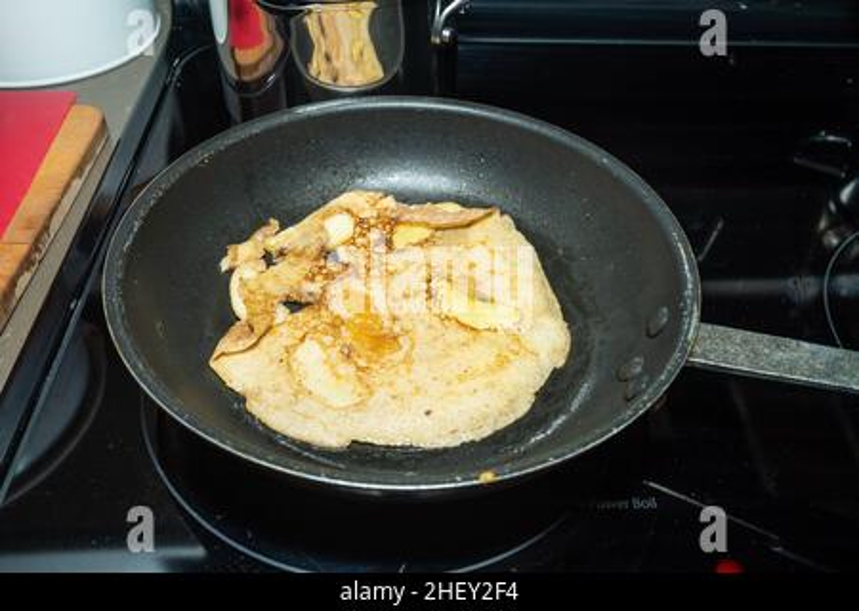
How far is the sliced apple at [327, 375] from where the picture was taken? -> 25.3 in
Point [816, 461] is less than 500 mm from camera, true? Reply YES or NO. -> NO
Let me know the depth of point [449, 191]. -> 30.1 in
